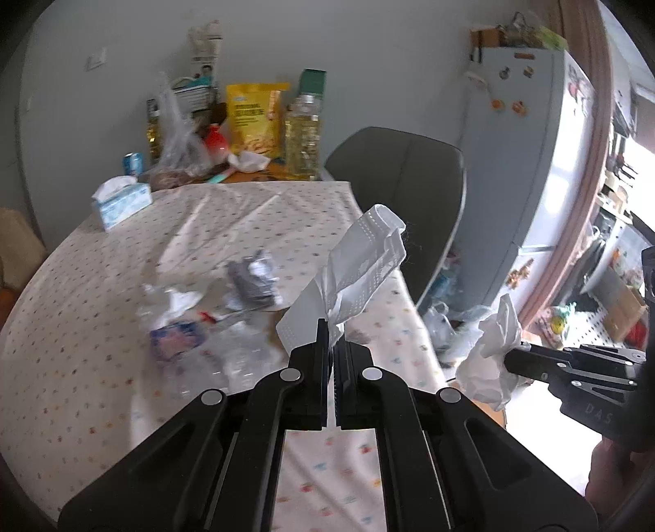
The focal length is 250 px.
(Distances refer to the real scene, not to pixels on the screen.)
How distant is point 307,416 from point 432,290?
1135 mm

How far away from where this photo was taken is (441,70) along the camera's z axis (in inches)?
32.33

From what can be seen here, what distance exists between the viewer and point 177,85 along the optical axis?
2.140 feet

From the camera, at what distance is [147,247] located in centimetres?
34.4

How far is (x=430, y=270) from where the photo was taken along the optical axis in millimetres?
686

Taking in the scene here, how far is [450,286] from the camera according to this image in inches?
41.05

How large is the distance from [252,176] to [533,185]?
39.25 inches

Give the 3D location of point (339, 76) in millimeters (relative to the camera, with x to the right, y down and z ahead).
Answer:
(49, -752, 822)

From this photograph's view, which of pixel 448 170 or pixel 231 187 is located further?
pixel 448 170

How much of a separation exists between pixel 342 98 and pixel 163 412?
3.611ft

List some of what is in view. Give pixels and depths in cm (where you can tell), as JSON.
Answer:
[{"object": "grey-white wrapper ball", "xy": [254, 278], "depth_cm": 23.6}, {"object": "tabletop", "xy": [102, 327]}, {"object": "white face mask", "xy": [360, 262], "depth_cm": 12.2}]

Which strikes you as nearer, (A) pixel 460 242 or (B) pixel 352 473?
(B) pixel 352 473

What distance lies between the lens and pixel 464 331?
0.941m

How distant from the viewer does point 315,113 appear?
1.831 feet

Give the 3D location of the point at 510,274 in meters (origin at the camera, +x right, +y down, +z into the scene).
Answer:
(0.787, 0.054, 0.874)

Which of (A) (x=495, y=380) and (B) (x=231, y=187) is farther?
(B) (x=231, y=187)

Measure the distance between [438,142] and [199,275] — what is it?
29.87 inches

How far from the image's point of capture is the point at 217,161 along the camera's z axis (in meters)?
0.678
